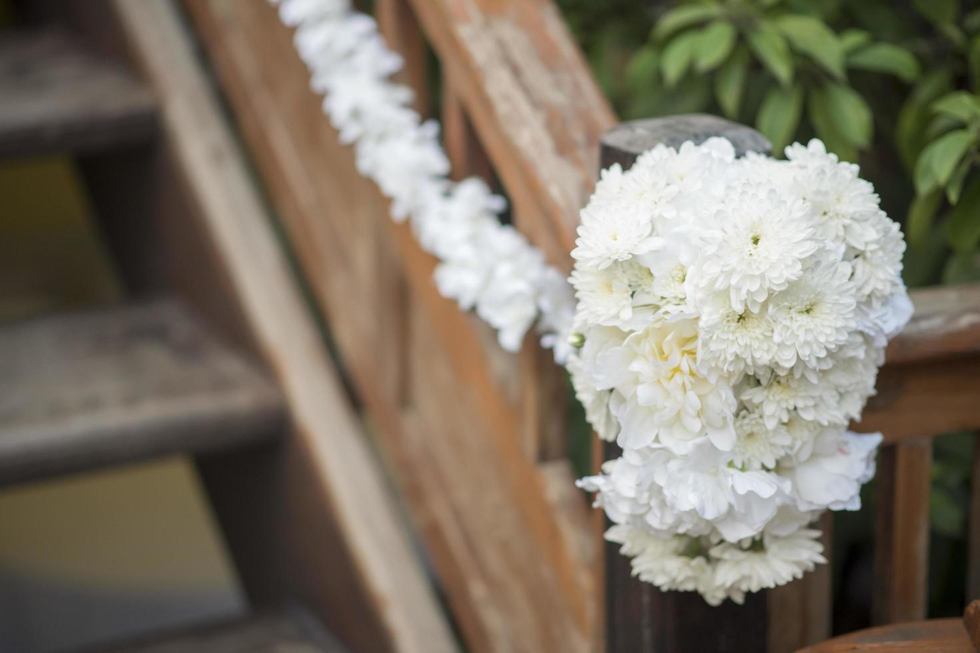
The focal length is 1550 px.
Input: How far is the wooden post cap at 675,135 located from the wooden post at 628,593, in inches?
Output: 11.9
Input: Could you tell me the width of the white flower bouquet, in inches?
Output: 6.9
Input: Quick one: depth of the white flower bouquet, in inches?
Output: 34.1
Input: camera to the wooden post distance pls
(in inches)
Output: 40.4
